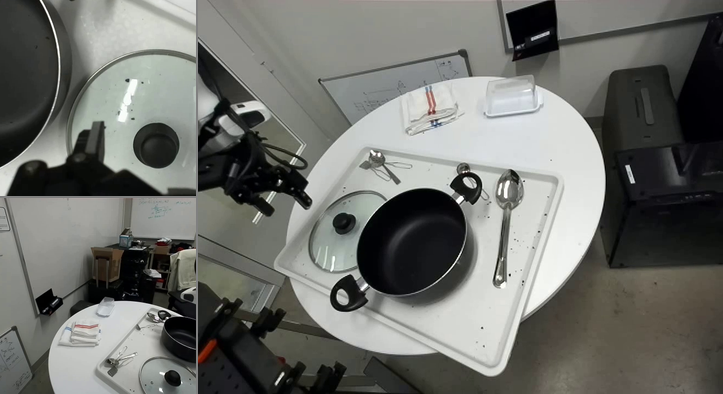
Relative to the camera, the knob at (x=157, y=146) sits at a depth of 29.0 centimeters.
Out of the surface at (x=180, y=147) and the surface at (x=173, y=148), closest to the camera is the surface at (x=173, y=148).
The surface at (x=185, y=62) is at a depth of 34.8 centimeters.
